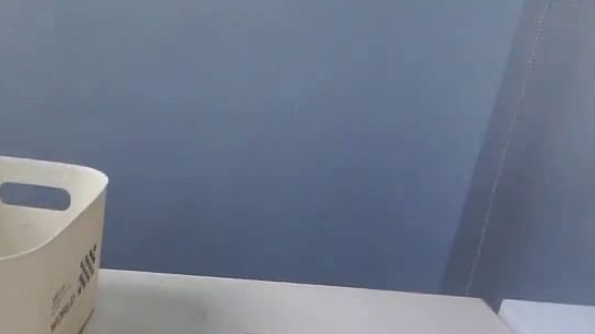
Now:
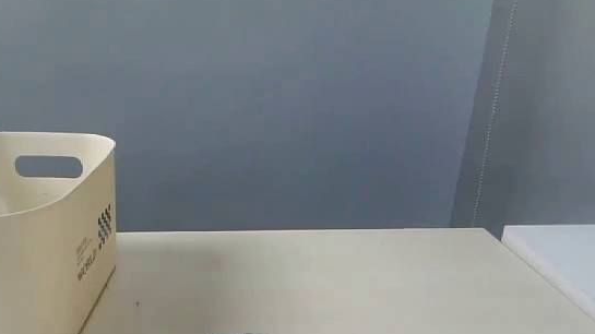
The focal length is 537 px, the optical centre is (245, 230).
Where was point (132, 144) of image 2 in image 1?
[125, 175]
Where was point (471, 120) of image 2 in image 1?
[472, 183]
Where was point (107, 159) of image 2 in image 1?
[98, 199]
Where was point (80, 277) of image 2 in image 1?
[53, 328]
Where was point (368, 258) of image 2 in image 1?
[361, 323]
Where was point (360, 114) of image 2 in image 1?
[362, 166]
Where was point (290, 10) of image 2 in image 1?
[301, 57]
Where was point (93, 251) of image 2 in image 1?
[71, 297]
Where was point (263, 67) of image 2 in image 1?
[268, 110]
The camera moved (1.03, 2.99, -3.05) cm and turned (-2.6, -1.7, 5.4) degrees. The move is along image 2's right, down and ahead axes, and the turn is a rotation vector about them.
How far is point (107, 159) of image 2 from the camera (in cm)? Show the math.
Same point in image 1: (98, 199)
Lens distortion: small
Corrected for the turn = (98, 199) rotated by (2.6, 1.7, -5.4) degrees = (111, 188)
Parallax in y = 188 − 159 = 29 px
Pixels from centre = 188 − 230 = -42 px
Depth = (focal length × move down − pixels from centre × move ahead) ÷ parallax = (537 × 2.99 − (-42) × (-3.05)) ÷ 29 = (1605.63 − 128.1) ÷ 29 = 1477.53 ÷ 29 = 50.9 cm
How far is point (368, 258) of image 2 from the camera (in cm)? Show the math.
Same point in image 1: (361, 323)
Lens distortion: small
Corrected for the turn = (361, 323) rotated by (2.6, 1.7, -5.4) degrees = (384, 287)
Parallax in y = 287 − 258 = 29 px
Pixels from centre = 287 − 230 = 57 px
Depth = (focal length × move down − pixels from centre × move ahead) ÷ parallax = (537 × 2.99 − 57 × (-3.05)) ÷ 29 = (1605.63 − (-173.85)) ÷ 29 = 1779.48 ÷ 29 = 61.4 cm
